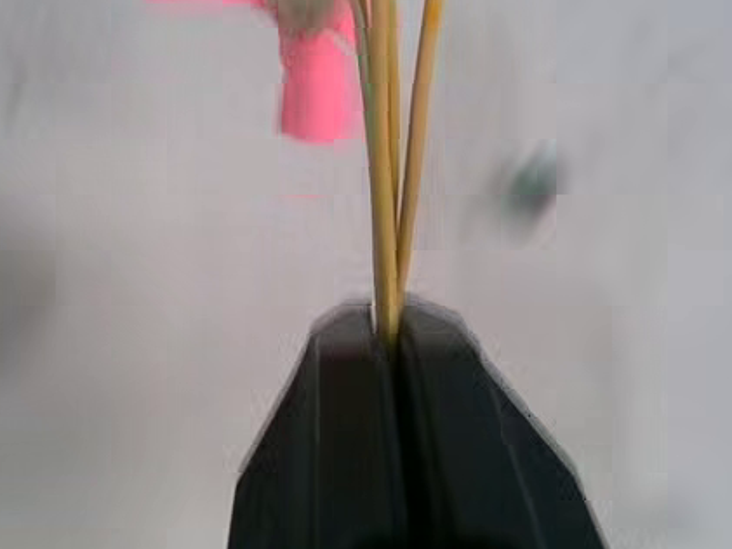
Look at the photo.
How far is pixel 498,419 from me, looking through this camera? Round it.
Close to 3 inches.
Does pixel 263,473 sit beyond the 5.5 inches mark from the camera? Return a boolean.
false
In this photo, does pixel 473,374 lie less than 5 inches from the point the shot was taken from? Return a boolean.
true
For pixel 383,233 and pixel 423,400, which is farther from the camera?
Pixel 383,233 is the more distant one.
Camera distance of pixel 524,428? Round it.
Its depth is about 3 inches.
